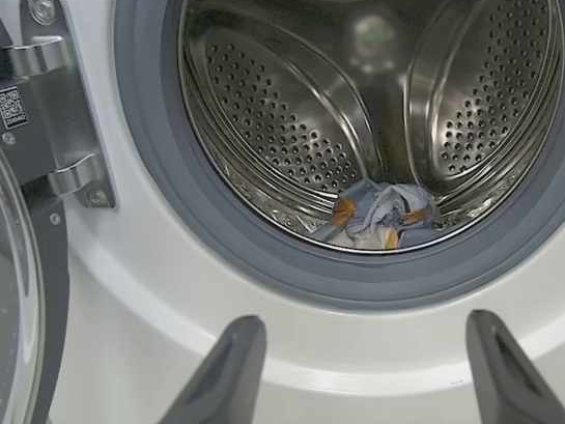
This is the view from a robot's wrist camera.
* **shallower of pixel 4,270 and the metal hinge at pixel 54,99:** pixel 4,270
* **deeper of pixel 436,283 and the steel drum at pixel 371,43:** steel drum at pixel 371,43
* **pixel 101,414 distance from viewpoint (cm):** 50.6
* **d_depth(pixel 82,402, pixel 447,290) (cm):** 9.3
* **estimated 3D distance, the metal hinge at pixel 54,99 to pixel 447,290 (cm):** 31.9
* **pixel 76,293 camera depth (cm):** 44.9
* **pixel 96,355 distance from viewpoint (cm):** 47.2
